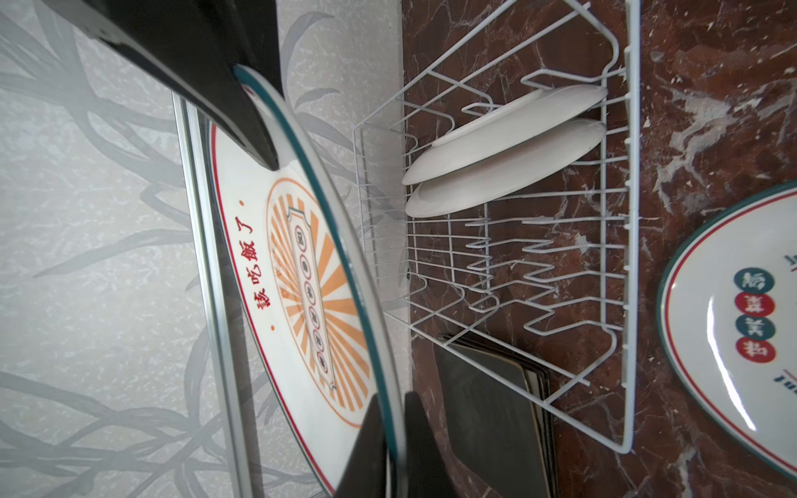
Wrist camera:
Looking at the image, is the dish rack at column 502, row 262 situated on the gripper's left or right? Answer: right
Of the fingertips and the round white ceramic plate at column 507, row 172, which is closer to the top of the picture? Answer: the round white ceramic plate at column 507, row 172
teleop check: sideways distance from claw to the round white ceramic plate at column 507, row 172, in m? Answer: 0.09 meters right
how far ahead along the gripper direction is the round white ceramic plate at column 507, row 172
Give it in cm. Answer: about 15 centimeters
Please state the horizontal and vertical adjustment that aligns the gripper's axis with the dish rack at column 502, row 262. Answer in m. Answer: 0.16 meters right / 0.11 meters down
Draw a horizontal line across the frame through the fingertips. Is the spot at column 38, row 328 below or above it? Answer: above
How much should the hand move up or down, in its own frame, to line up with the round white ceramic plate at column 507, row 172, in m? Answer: 0.04 meters up
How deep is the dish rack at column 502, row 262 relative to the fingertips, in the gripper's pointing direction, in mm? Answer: about 296 millimeters
